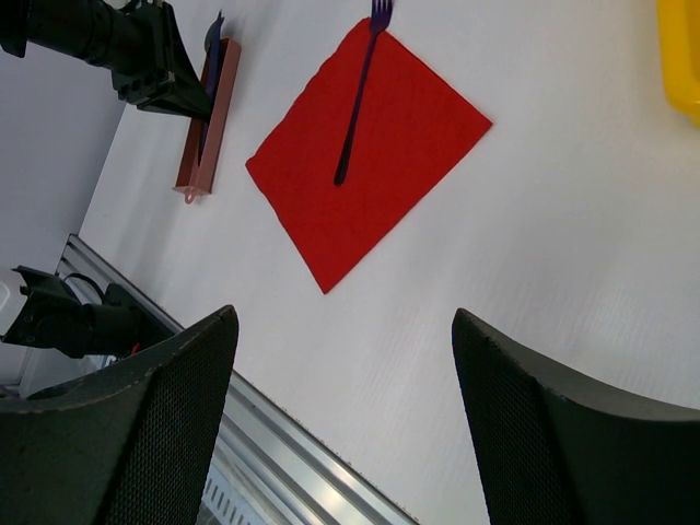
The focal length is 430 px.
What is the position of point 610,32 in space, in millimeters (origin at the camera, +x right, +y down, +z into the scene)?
(174, -154, 284)

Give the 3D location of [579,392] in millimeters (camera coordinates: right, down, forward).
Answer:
(42, 24, 78)

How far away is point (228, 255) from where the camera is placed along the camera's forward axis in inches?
19.01

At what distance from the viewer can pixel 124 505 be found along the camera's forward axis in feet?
0.253

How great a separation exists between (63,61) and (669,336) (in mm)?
840

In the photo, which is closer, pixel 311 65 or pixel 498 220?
pixel 498 220

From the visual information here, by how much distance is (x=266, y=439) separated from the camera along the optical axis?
15.71 inches

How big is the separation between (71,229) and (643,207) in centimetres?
83.8

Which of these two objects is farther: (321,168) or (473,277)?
(321,168)

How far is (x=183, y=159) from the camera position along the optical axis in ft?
1.752

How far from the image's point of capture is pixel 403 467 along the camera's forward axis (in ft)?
1.042

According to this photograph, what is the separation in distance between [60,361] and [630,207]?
803 millimetres

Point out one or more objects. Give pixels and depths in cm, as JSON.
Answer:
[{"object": "fork", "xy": [358, 98], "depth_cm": 40.6}, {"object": "brownish-red holder", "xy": [206, 120], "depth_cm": 53.2}, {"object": "napkin", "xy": [405, 153], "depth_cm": 36.4}]

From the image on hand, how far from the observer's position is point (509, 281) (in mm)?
295

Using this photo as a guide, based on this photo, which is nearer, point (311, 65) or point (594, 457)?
point (594, 457)

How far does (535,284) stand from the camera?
0.285m

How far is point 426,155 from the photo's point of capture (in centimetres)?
35.2

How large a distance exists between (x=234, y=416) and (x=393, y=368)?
19.0cm
